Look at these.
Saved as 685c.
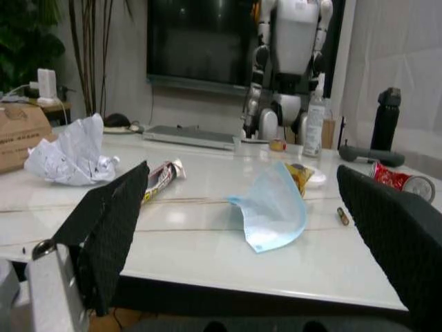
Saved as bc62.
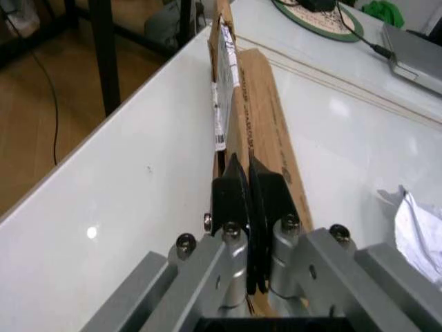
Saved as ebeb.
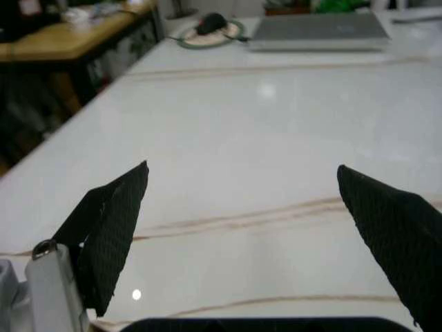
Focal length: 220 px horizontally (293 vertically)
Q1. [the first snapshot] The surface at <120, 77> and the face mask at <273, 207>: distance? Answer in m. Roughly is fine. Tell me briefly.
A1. It comes to 2.6 m.

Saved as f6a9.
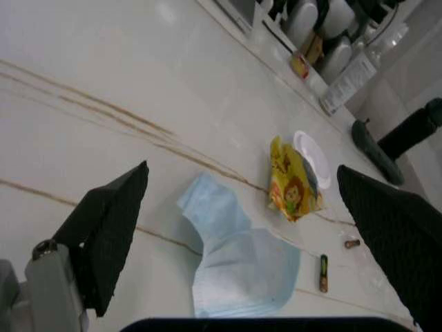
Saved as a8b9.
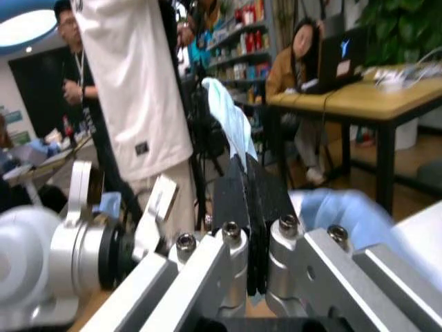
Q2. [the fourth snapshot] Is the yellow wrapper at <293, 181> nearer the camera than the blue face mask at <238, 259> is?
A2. Nope.

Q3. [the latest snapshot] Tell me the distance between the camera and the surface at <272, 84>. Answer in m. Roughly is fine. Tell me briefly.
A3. I'd estimate 2.1 m.

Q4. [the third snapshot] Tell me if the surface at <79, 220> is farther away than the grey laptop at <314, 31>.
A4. Nope.

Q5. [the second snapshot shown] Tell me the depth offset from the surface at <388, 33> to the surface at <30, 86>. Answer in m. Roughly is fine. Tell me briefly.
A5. About 0.8 m.

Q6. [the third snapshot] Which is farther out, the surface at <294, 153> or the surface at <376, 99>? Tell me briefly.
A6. The surface at <376, 99> sits farther back.

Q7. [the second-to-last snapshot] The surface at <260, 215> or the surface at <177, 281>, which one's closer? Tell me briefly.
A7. That would be the surface at <177, 281>.

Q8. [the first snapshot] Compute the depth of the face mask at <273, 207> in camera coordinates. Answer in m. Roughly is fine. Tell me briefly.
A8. The depth is 0.3 m.

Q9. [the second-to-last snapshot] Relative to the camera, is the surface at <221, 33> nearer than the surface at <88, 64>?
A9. Nope.

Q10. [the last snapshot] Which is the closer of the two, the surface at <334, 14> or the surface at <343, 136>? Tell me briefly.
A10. The surface at <343, 136>, I think.

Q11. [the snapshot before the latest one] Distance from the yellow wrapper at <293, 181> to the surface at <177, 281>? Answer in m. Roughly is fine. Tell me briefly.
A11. I'd say 0.2 m.

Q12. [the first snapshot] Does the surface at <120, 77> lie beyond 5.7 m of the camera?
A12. Nope.

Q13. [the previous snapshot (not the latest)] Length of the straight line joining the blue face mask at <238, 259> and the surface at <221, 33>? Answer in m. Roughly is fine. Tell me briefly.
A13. Best guess: 0.3 m.

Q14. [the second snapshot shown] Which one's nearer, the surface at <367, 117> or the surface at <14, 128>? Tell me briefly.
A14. It looks like the surface at <367, 117> is nearer.

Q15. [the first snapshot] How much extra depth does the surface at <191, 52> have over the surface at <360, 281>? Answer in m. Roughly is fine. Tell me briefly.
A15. The surface at <191, 52> sits 2.1 m further back.

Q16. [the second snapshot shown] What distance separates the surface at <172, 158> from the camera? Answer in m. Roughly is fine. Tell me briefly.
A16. About 0.2 m from the camera.

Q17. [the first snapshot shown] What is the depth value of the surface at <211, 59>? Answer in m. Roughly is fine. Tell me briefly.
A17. 2.4 m or so.

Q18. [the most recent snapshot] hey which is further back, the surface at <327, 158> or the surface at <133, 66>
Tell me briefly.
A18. The more distant is the surface at <327, 158>.

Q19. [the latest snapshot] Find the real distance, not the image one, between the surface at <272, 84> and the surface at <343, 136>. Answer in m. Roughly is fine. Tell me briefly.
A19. 0.8 m

